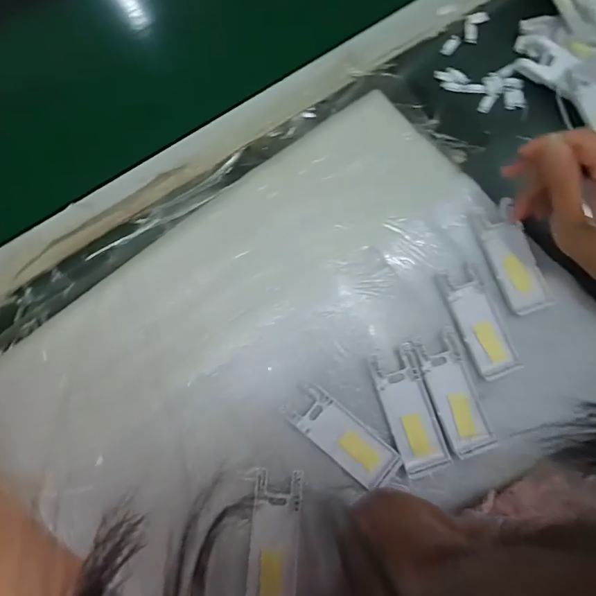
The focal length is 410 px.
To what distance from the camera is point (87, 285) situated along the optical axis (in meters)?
0.366

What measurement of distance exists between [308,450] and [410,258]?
19.5 centimetres

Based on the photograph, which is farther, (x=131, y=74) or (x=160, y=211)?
(x=131, y=74)

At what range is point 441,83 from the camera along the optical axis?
1.376ft

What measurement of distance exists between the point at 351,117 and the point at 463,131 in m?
0.117

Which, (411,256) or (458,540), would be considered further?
(411,256)

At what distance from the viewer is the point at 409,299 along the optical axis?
37.0 centimetres

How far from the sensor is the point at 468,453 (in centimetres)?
33.7

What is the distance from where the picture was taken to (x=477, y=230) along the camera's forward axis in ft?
1.251

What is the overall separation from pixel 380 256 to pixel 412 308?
5.6 centimetres

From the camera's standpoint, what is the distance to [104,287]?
1.209ft

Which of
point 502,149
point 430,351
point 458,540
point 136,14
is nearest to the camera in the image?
point 458,540

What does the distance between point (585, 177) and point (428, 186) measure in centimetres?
12.3

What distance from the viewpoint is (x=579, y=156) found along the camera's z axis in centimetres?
30.7

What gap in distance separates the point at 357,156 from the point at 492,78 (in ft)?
0.583

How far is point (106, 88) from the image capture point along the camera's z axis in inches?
28.04

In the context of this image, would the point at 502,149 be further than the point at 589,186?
Yes

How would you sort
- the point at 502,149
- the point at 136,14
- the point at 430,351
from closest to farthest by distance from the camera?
the point at 430,351, the point at 502,149, the point at 136,14

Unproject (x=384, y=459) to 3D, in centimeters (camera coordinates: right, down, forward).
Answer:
(7.3, 13.6, 34.2)

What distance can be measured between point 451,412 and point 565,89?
0.337m

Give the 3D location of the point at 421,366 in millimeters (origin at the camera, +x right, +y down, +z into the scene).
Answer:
(107, 59, 350)

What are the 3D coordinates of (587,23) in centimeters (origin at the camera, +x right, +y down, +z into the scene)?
(28.9, -27.5, 40.6)

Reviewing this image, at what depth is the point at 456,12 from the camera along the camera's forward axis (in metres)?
0.428
